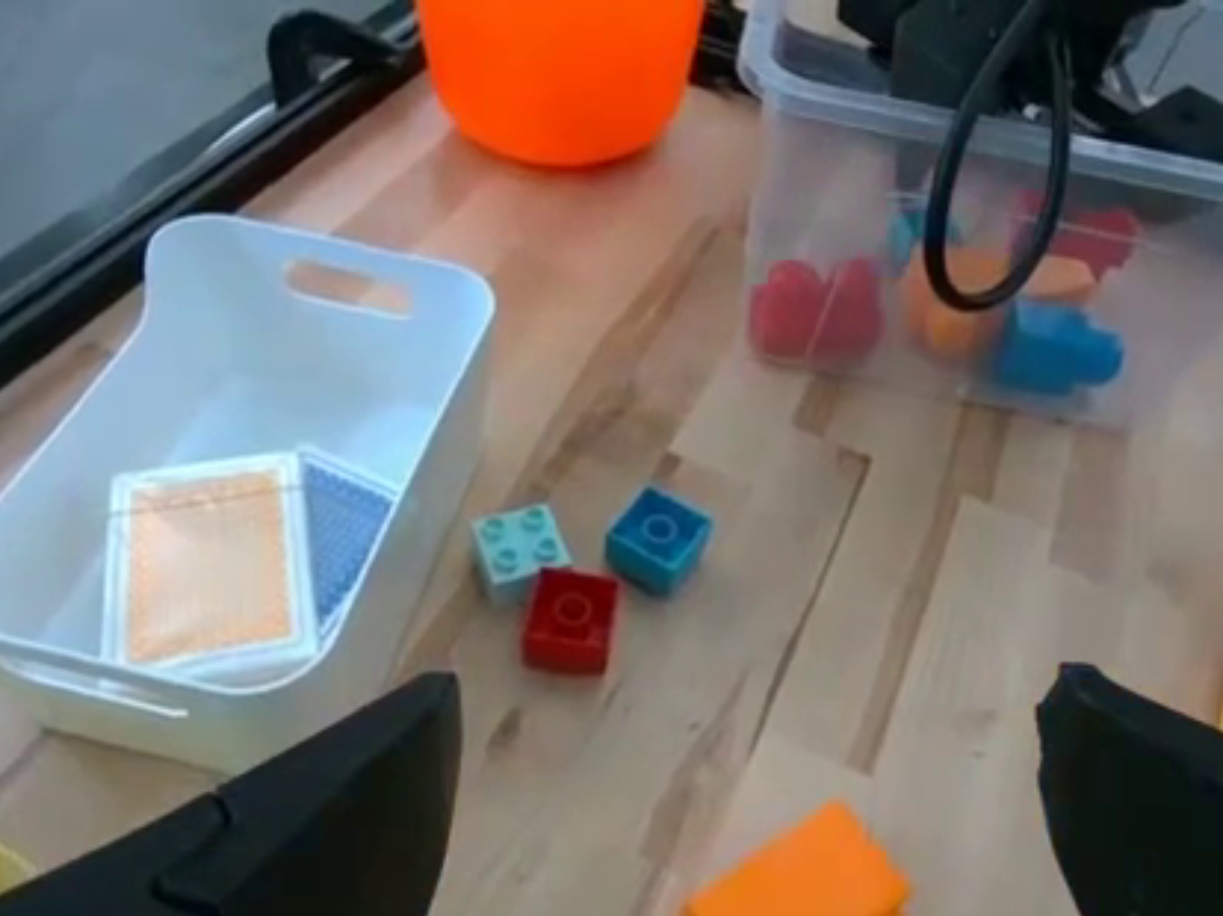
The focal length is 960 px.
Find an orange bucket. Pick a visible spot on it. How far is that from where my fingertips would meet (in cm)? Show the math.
Where the fingertips would meet: pixel (746, 708), depth ~ 11.0 cm
Orange bucket: pixel (562, 72), depth ~ 50.1 cm
Forward = object depth - fingertip depth = 50.1 - 11.0 = 39.1 cm
Right of the fingertips ~ -6.0 cm
Down from the fingertips ~ -26.6 cm
Total distance = sqrt(forward**2 + right**2 + down**2) = sqrt(39.1**2 + (-6.0)**2 + (-26.6)**2) = 47.7 cm
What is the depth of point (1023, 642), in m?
0.40
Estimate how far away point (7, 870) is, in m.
0.26
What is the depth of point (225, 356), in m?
0.41
